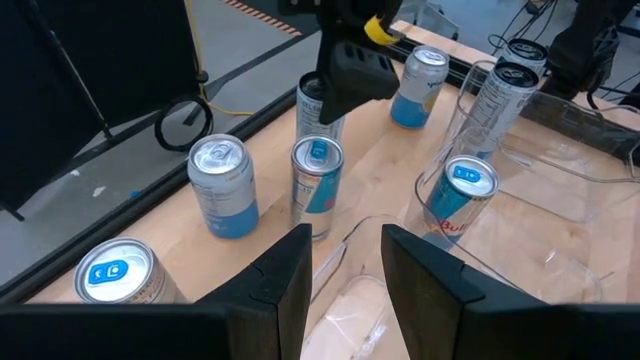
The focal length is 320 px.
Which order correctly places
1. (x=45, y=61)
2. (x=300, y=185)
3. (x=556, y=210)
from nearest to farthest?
(x=300, y=185) → (x=556, y=210) → (x=45, y=61)

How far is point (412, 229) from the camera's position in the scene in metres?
0.402

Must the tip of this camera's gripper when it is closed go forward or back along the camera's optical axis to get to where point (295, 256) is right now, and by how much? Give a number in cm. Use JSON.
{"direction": "back", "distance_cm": 3.1}

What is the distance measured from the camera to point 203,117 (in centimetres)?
175.8

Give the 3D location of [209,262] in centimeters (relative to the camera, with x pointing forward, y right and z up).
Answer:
(37.8, -13.2, -9.3)

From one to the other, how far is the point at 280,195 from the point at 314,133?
12.1cm

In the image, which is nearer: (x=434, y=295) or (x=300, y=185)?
(x=434, y=295)

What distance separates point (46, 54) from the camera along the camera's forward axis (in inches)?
49.96

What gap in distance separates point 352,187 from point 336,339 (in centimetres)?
20.7

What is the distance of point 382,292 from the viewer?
1.226ft

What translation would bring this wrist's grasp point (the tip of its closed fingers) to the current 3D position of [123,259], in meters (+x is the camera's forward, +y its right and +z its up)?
(0.126, -0.156, -0.037)

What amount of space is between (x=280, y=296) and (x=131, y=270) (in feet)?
0.714

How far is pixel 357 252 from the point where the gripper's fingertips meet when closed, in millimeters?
304

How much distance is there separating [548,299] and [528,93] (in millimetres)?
250

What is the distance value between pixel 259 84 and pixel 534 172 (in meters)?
1.828

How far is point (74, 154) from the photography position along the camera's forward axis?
1520mm

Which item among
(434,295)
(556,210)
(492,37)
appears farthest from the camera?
(492,37)

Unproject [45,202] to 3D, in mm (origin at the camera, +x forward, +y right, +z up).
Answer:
(1371, -1188, -84)

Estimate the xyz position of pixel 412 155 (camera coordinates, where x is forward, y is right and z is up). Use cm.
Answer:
(52.1, 14.5, 4.4)

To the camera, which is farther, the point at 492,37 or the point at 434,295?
the point at 492,37

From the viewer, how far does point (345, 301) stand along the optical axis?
0.363m

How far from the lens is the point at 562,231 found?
453 mm

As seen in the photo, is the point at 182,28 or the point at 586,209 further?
the point at 182,28

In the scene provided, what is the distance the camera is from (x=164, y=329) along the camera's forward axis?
0.115 feet

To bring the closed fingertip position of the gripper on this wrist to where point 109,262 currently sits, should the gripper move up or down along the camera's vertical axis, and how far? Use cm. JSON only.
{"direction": "down", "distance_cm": 3.8}

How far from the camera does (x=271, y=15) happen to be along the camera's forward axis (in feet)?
8.891

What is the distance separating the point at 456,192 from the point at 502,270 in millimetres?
177
